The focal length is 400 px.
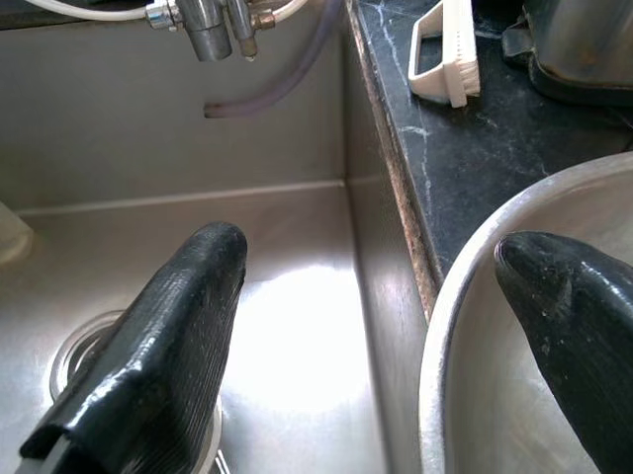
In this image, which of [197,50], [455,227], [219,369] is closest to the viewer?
[219,369]

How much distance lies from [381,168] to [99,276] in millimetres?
373

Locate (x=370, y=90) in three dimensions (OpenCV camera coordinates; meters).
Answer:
(0.030, -0.080, 0.224)

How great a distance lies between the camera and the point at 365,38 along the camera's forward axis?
0.248 metres

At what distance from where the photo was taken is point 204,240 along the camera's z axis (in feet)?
0.293

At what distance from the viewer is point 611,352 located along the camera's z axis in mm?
65

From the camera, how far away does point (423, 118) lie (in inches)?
7.69

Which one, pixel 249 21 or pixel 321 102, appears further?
pixel 321 102

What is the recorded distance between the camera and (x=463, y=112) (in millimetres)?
196

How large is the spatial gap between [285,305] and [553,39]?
308 millimetres

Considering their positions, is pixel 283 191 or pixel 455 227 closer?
pixel 455 227

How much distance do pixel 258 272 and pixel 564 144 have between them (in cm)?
31.6

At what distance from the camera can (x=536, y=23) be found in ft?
0.658

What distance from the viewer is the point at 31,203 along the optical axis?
19.17 inches

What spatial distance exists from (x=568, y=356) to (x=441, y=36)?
204mm

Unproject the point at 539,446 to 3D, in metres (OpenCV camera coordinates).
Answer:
(0.060, 0.059, 0.107)

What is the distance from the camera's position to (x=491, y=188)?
0.164 metres

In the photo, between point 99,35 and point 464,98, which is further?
point 99,35

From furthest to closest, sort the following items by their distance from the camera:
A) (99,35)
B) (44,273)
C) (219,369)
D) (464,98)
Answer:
1. (44,273)
2. (99,35)
3. (464,98)
4. (219,369)

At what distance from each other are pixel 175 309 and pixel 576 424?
0.255 ft

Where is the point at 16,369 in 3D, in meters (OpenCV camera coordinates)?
(-0.296, 0.137, 0.381)

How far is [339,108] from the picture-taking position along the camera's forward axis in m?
0.394

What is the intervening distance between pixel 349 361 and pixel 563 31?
29.0 centimetres
